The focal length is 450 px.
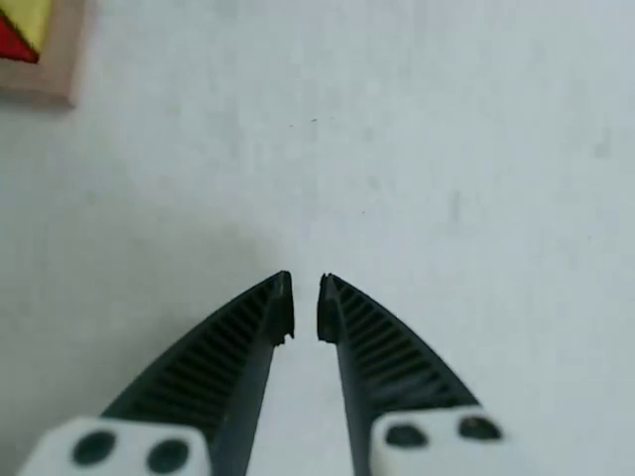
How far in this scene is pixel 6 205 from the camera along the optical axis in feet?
0.471

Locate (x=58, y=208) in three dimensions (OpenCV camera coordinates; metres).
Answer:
(-0.088, -0.010, 0.146)

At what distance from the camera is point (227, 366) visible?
0.312 feet

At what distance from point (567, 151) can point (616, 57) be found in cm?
6.2

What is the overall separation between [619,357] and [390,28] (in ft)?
0.523

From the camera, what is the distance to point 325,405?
14.9 centimetres

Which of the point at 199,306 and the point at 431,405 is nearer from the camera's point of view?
the point at 431,405

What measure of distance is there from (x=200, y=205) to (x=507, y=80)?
136mm

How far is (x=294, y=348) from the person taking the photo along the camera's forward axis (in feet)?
0.496

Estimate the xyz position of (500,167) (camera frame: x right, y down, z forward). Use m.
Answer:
(0.069, -0.029, 0.181)

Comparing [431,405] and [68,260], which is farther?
[68,260]

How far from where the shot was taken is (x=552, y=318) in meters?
0.171

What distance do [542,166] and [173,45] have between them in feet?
0.499

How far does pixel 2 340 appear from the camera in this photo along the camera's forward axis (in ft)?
0.446

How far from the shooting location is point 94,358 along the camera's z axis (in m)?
0.140

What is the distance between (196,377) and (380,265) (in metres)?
0.087

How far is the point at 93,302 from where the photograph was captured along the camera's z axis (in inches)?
5.66

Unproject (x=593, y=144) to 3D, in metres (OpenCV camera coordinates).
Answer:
(0.114, -0.040, 0.192)

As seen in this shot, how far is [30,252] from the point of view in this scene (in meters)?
0.142

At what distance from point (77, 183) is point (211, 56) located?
0.067m

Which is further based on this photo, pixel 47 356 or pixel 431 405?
pixel 47 356
